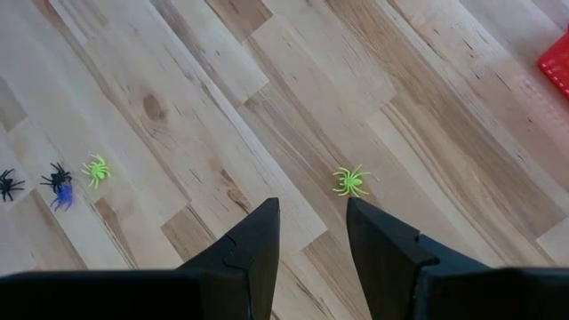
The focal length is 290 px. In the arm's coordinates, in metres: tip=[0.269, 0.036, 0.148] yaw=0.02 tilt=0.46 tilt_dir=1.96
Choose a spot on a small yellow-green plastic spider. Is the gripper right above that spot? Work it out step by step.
Small yellow-green plastic spider: pixel (350, 181)
Where the gripper would land: (331, 192)
Offset right in the image ≈ 0.017 m
Offset up in the image ≈ 0.010 m
Image right, in the arm's axes = (cos(yaw), sin(yaw)) = (cos(0.02), sin(0.02)) = (1.000, 0.020)
Image up, in the arm's axes = (-sin(yaw), cos(yaw)) = (-0.020, 1.000)
Move = offset right * image right + offset up * image up = 0.017 * (1.000, 0.020) + 0.010 * (-0.020, 1.000) = (0.017, 0.010) m
Goal = tip + move = (0.269, 0.036) + (0.017, 0.010) = (0.286, 0.046) m
Length of the move = sqrt(0.017^2 + 0.010^2) = 0.01972 m
Lined up (within 0.02 m)? 0.01972 < 0.02, so yes
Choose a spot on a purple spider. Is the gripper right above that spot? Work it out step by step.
Purple spider: pixel (64, 194)
Where the gripper would land: (331, 192)
Offset right in the image ≈ -0.279 m
Offset up in the image ≈ -0.004 m
Image right, in the arm's axes = (cos(yaw), sin(yaw)) = (cos(0.02), sin(0.02)) = (1.000, 0.020)
Image up, in the arm's axes = (-sin(yaw), cos(yaw)) = (-0.020, 1.000)
Move = offset right * image right + offset up * image up = -0.279 * (1.000, 0.020) + (-0.004) * (-0.020, 1.000) = (-0.279, -0.010) m
Goal = tip + move = (0.269, 0.036) + (-0.279, -0.010) = (-0.010, 0.026) m
Length of the move = sqrt((-0.279)^2 + (-0.010)^2) = 0.279 m
Lined up (within 0.02 m)? 0.279 >= 0.02, so no
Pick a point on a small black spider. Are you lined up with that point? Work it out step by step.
Small black spider: pixel (6, 182)
Where the gripper would land: (331, 192)
Offset right in the image ≈ -0.349 m
Offset up in the image ≈ 0.007 m
Image right, in the arm's axes = (cos(yaw), sin(yaw)) = (cos(0.02), sin(0.02)) = (1.000, 0.020)
Image up, in the arm's axes = (-sin(yaw), cos(yaw)) = (-0.020, 1.000)
Move = offset right * image right + offset up * image up = -0.349 * (1.000, 0.020) + 0.007 * (-0.020, 1.000) = (-0.349, 0.000) m
Goal = tip + move = (0.269, 0.036) + (-0.349, 0.000) = (-0.080, 0.036) m
Length of the move = sqrt((-0.349)^2 + 0.000^2) = 0.349 m
Lined up (within 0.02 m)? 0.349 >= 0.02, so no
